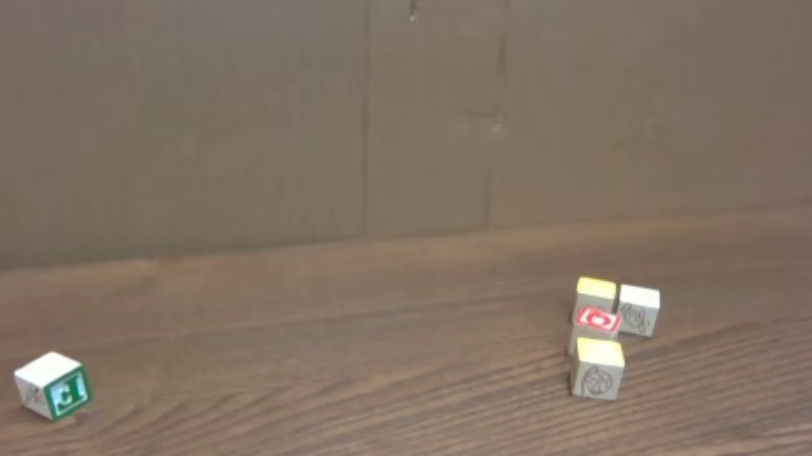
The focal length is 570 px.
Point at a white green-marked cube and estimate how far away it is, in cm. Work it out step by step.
Location: (53, 385)
Edges: (21, 399), (84, 374)
Apparent size = √((84 − 21)² + (399 − 374)²) = 68 px
Actual size ≈ 4.1 cm
Distance from the camera = focal length × actual size / apparent size = 570 × 4.1 / 68 = 34.4 cm
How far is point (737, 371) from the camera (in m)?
0.423
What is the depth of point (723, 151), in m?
0.697
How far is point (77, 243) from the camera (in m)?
0.574
